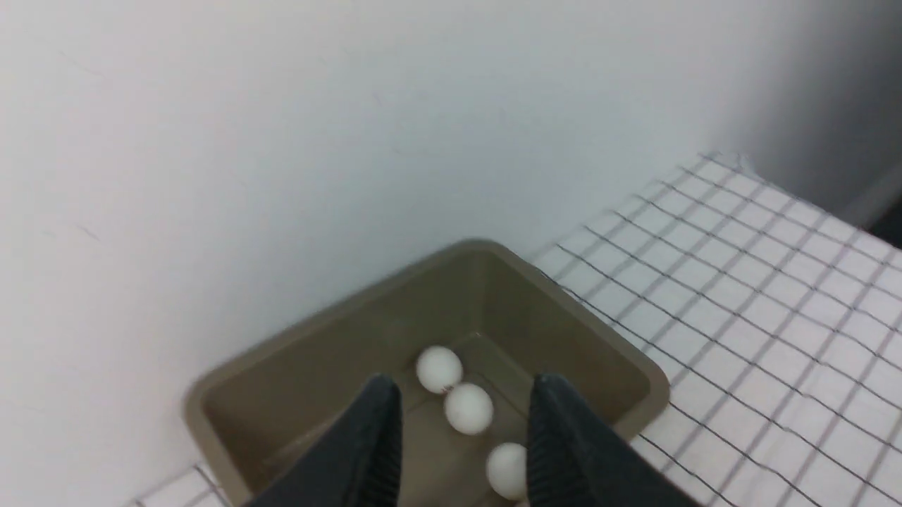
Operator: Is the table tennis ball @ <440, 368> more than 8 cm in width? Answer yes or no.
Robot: No.
